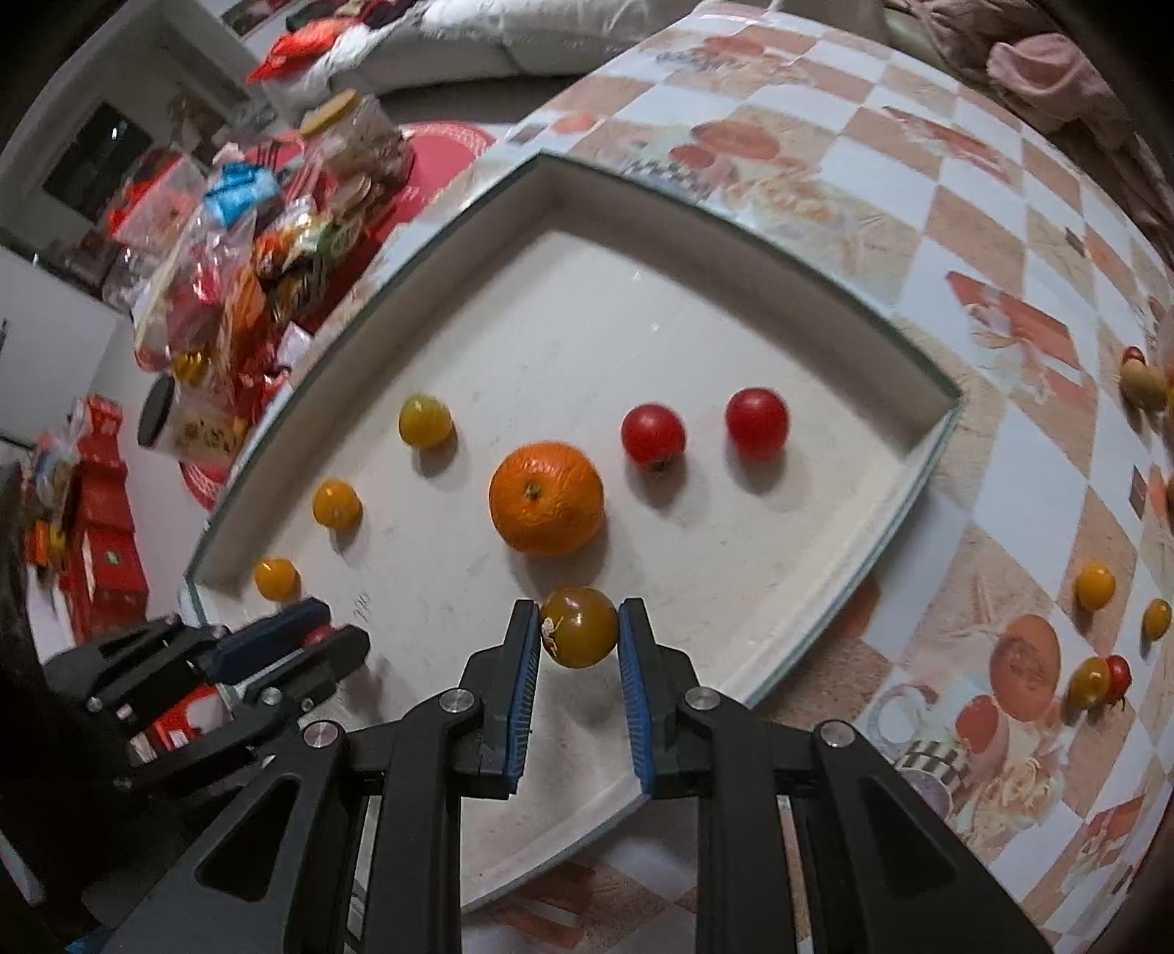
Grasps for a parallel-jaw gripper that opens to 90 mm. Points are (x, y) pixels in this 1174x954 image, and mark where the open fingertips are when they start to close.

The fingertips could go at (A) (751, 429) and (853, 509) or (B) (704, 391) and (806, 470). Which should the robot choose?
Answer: B

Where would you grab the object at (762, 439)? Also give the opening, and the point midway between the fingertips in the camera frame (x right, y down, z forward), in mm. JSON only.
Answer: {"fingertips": [[694, 409], [812, 457]], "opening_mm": 45, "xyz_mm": [61, -24, 146]}

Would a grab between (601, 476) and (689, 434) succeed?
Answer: No

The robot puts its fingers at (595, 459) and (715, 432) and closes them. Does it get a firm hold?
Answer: No

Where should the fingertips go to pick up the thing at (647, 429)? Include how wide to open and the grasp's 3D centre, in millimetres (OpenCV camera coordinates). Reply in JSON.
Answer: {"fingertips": [[599, 401], [715, 492]], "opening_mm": 53, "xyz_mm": [27, -19, 154]}

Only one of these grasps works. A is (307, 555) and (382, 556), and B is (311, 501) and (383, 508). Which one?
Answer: B

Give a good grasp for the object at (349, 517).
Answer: [[332, 554], [358, 461]]

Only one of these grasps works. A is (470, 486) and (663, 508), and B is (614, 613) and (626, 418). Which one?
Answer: A

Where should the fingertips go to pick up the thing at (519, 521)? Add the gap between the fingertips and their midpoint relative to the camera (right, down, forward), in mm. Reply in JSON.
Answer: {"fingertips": [[509, 579], [608, 437]], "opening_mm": 59, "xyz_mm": [-6, 2, 154]}

